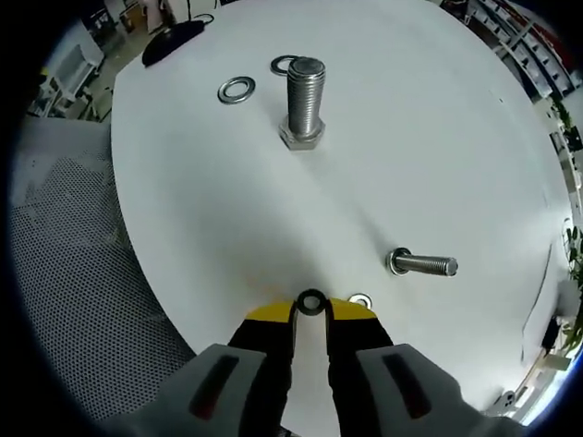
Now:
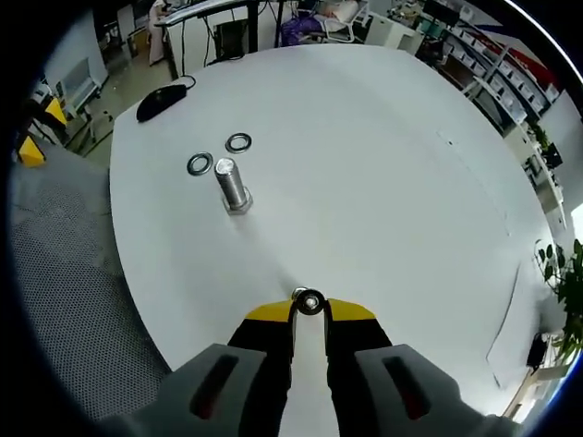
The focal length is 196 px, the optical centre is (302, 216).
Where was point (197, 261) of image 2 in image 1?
[244, 221]
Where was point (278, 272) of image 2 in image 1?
[366, 228]
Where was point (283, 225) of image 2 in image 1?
[367, 165]
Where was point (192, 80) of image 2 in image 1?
[209, 17]
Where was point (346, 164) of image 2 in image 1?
[422, 100]
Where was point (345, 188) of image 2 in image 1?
[426, 127]
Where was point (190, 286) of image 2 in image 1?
[236, 259]
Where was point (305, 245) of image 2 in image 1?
[396, 191]
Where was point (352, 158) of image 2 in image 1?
[425, 95]
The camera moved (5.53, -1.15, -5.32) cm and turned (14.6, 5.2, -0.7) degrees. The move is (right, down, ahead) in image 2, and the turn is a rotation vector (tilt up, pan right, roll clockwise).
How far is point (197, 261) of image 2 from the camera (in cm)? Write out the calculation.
Same point in image 1: (244, 221)
Lens distortion: too large to triangulate
Depth ≈ 17.5 cm
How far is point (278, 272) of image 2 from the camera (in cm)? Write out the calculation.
Same point in image 1: (366, 228)
Lens distortion: small
Without the rotation = (366, 228) rotated by (-14.6, -5.2, 0.7) degrees = (349, 280)
Parallax in x = 349 - 278 = 71 px
Pixels from centre = 349 - 302 = 47 px
Depth = (focal length · move right - pixels from centre · move ahead) / parallax = (196 · 5.53 - 47 · (-5.32)) / 71 = (1083.88 - (-250.04)) / 71 = 1333.92 / 71 = 18.8 cm
